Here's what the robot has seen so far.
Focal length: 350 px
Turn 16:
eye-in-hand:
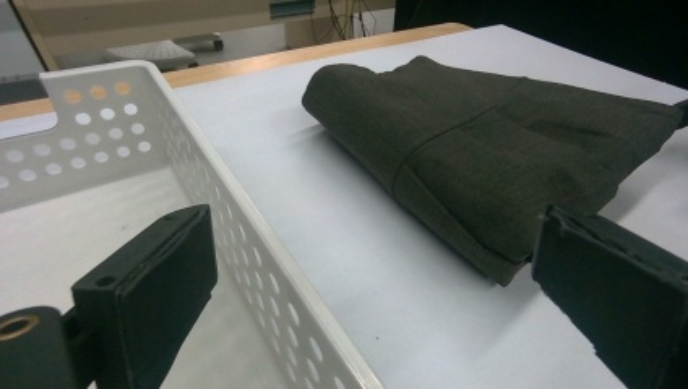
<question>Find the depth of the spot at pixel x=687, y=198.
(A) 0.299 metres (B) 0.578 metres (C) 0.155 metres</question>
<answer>(A)</answer>
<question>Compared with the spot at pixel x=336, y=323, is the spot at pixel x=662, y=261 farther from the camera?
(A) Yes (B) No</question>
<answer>(B)</answer>
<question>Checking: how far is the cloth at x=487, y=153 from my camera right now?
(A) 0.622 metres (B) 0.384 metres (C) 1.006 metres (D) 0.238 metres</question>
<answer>(D)</answer>
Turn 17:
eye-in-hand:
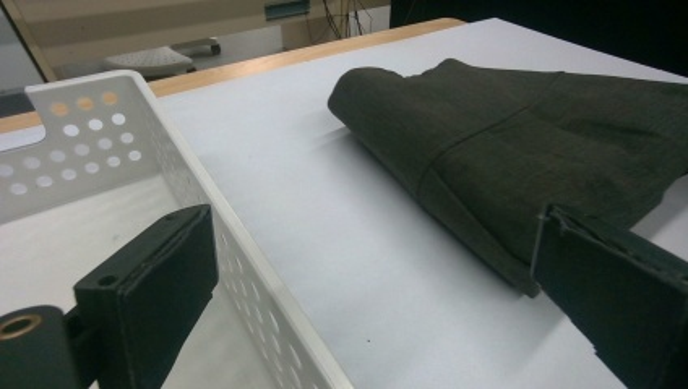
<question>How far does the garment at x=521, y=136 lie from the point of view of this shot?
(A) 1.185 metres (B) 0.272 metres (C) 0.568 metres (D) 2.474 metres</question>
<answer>(B)</answer>
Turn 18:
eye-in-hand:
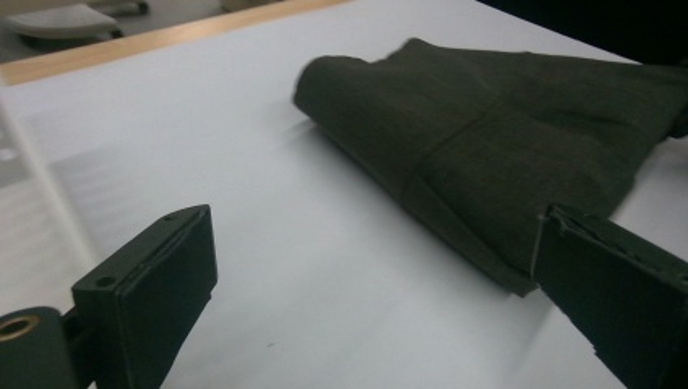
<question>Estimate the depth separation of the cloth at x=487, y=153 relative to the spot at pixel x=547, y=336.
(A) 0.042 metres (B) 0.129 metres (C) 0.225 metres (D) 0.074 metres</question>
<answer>(A)</answer>
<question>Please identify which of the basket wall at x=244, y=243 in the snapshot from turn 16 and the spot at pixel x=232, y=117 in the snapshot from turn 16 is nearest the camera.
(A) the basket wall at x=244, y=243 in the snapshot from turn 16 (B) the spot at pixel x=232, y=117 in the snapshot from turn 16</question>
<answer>(A)</answer>
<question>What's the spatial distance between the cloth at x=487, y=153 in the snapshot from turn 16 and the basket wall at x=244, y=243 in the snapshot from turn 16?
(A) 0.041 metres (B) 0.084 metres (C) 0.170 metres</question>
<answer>(C)</answer>
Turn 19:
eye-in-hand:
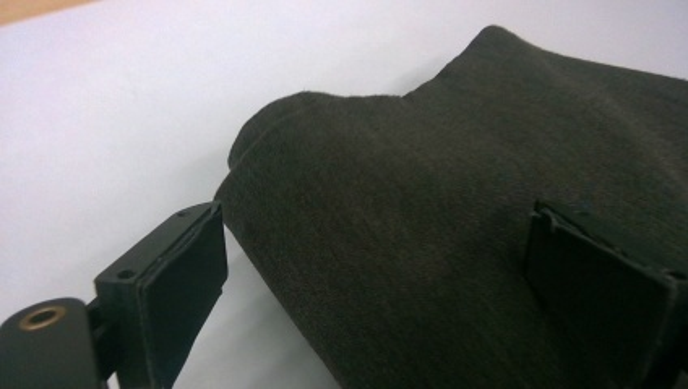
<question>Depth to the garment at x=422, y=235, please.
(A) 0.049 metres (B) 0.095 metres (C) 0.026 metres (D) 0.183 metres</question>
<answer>(B)</answer>
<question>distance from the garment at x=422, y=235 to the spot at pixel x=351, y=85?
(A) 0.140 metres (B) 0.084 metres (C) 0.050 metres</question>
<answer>(A)</answer>
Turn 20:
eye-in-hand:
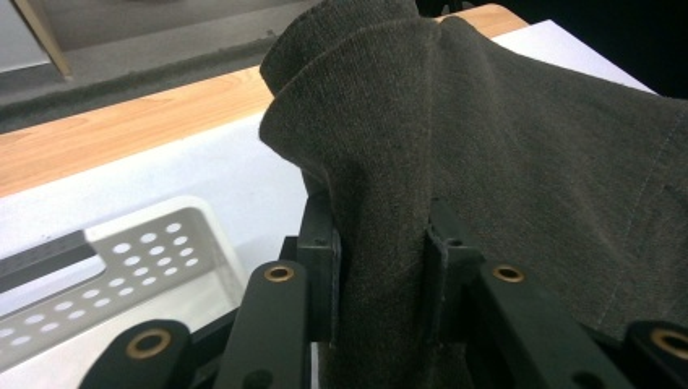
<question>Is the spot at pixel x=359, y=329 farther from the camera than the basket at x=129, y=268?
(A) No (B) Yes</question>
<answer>(A)</answer>
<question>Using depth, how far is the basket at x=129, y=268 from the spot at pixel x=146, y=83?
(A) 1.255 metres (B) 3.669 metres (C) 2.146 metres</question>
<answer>(A)</answer>
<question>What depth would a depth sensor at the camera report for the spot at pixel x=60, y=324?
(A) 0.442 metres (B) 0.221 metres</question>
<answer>(B)</answer>
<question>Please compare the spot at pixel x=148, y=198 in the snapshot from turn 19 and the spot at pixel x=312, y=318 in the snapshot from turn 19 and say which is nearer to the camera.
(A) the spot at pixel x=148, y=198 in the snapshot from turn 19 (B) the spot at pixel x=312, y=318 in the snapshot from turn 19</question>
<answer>(B)</answer>
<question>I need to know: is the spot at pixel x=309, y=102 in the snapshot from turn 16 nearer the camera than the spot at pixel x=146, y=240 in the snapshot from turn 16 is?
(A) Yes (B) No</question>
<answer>(B)</answer>
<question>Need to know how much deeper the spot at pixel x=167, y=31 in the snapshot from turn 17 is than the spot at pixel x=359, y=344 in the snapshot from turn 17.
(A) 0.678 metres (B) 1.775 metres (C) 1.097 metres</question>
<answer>(C)</answer>
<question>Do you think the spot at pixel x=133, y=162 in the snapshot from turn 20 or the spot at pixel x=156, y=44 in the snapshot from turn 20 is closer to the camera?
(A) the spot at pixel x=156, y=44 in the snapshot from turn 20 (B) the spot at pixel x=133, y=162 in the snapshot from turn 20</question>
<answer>(B)</answer>
